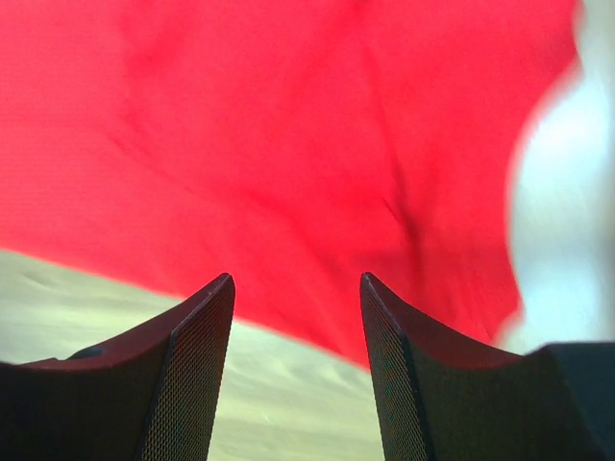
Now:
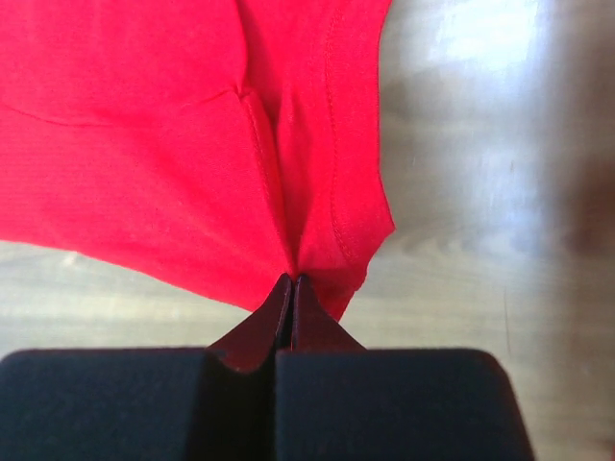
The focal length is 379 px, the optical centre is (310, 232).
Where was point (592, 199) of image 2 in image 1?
out of view
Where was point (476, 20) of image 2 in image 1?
[561, 214]
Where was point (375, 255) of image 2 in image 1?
hidden
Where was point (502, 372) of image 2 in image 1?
on the gripper
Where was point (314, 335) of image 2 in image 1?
on the gripper
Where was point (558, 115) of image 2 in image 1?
out of view
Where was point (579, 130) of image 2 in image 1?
out of view
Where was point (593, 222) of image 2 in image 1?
out of view
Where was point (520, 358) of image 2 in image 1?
out of view
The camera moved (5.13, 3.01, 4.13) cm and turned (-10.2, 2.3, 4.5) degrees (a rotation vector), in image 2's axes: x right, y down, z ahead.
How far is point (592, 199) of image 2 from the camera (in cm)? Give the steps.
In image 1: out of view, so can't triangulate
Depth ≈ 15.4 cm
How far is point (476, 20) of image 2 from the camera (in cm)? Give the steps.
In image 1: (561, 214)
Lens distortion: small
Corrected for the turn = (561, 214) rotated by (10.2, -2.3, -4.5) degrees = (542, 127)
Parallax in y = 127 - 20 = 107 px
Pixels from centre = 127 - 232 = -105 px
Depth = (focal length · move down - pixels from centre · move ahead) / parallax = (379 · 3.01 - (-105) · 4.13) / 107 = (1140.79 - (-433.65)) / 107 = 1574.44 / 107 = 14.7 cm
